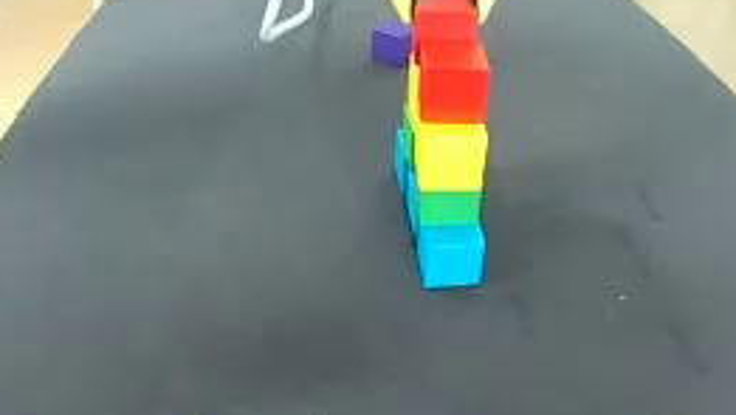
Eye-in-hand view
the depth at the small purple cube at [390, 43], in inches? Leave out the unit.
19.6
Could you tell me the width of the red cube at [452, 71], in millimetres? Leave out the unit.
31
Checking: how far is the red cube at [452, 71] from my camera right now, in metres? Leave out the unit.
0.256
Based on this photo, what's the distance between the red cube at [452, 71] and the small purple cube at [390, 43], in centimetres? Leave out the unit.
26.6
